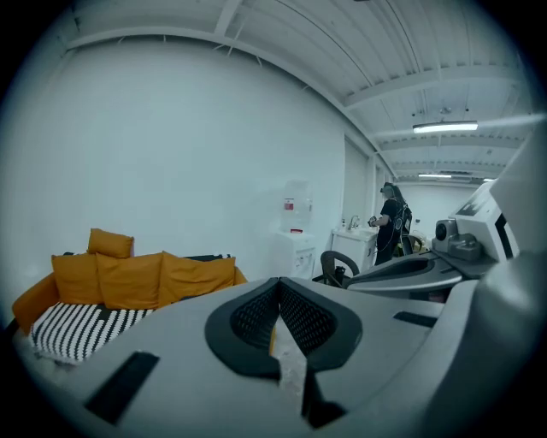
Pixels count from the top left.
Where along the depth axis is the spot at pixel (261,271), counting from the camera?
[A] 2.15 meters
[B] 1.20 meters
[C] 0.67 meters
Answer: B
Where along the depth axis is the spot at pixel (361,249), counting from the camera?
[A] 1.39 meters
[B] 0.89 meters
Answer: A
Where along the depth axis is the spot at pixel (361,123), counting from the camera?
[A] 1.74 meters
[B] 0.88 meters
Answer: A
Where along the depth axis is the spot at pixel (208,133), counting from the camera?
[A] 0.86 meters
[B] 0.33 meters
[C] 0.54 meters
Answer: A
